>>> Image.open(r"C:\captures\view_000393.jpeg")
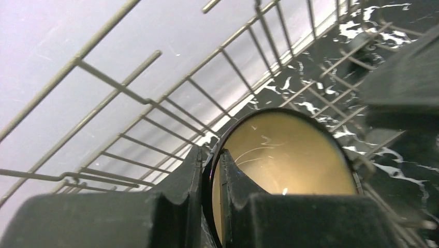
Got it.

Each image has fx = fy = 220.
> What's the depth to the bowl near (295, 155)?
0.176 m
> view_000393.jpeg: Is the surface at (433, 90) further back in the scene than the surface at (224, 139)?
nope
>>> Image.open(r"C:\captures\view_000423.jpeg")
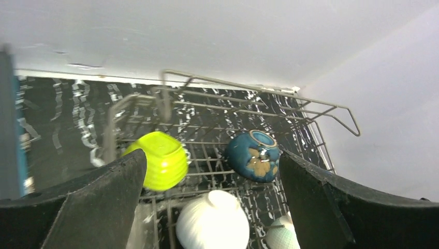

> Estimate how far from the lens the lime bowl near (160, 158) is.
0.331 m
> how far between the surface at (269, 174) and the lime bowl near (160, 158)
0.222 m
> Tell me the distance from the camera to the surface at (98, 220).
0.089 m
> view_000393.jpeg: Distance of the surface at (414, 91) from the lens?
0.078 m
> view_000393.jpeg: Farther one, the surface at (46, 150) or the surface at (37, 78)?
the surface at (46, 150)
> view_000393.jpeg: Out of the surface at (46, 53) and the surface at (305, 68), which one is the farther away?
the surface at (305, 68)
